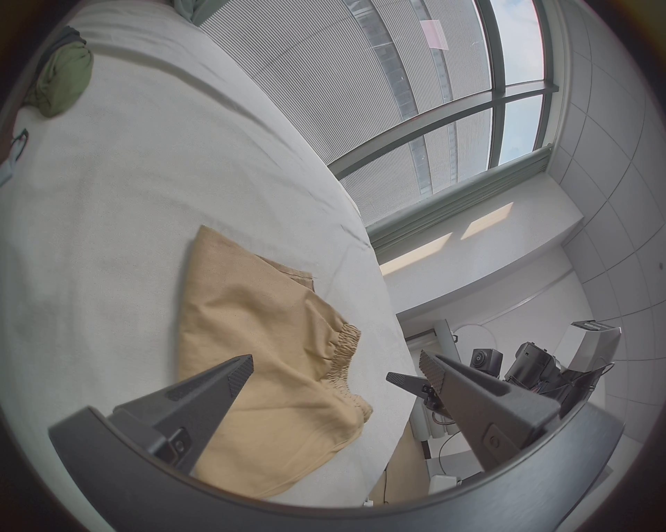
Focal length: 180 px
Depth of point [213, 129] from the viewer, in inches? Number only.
9.5
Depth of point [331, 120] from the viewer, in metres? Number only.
0.993
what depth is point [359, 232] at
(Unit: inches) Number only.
41.3
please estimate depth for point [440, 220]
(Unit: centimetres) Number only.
181.4
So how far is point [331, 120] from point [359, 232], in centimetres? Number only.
79.8
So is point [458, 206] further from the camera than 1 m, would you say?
Yes
